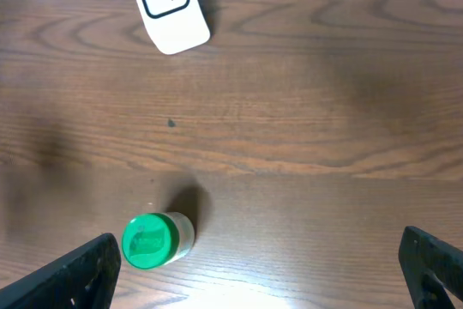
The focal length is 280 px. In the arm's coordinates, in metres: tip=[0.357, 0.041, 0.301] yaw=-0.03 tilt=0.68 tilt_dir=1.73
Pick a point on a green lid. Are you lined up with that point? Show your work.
Green lid: pixel (150, 239)
Spot straight below the gripper: (287, 229)
Offset right in the picture ≈ -0.153 m
Offset up in the picture ≈ -0.011 m
Picture right, in the arm's axes = (cos(yaw), sin(yaw)) = (cos(-0.03), sin(-0.03)) = (1.000, -0.030)
Picture up, in the arm's axes = (-sin(yaw), cos(yaw)) = (0.030, 1.000)
Move = offset right * picture right + offset up * picture up = -0.153 * (1.000, -0.030) + (-0.011) * (0.030, 1.000) = (-0.153, -0.006) m
Target = tip + move = (0.357, 0.041) + (-0.153, -0.006) = (0.204, 0.035) m
Length of the move = sqrt((-0.153)^2 + (-0.006)^2) = 0.153 m
Lined up (within 0.02 m)? 0.153 >= 0.02, so no
